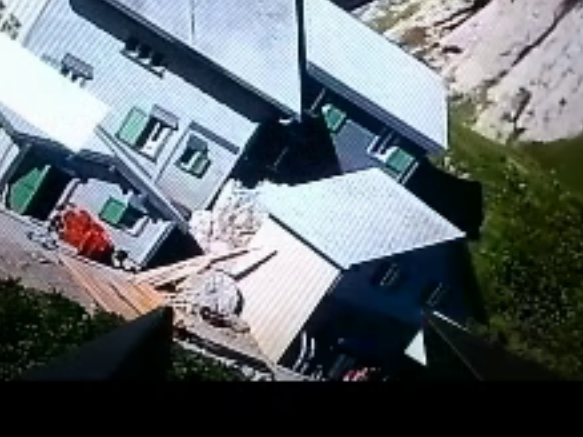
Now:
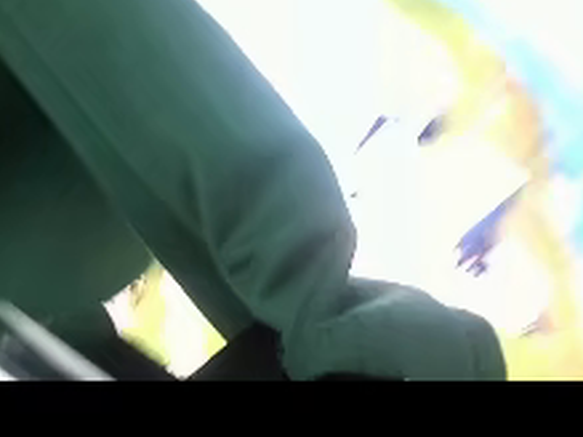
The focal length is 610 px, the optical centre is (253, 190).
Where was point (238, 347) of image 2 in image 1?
on the gripper
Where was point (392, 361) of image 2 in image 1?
moved
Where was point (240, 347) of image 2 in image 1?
on the gripper
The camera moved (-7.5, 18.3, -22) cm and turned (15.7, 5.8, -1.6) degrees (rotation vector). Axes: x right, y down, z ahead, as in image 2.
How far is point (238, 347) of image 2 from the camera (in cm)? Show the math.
Same point in image 1: it moves with the camera, so can't triangulate
Depth by eye: about 13.0 cm
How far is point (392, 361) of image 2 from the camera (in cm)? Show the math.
Same point in image 1: it moved, so can't triangulate
Depth by eye: about 11.1 cm
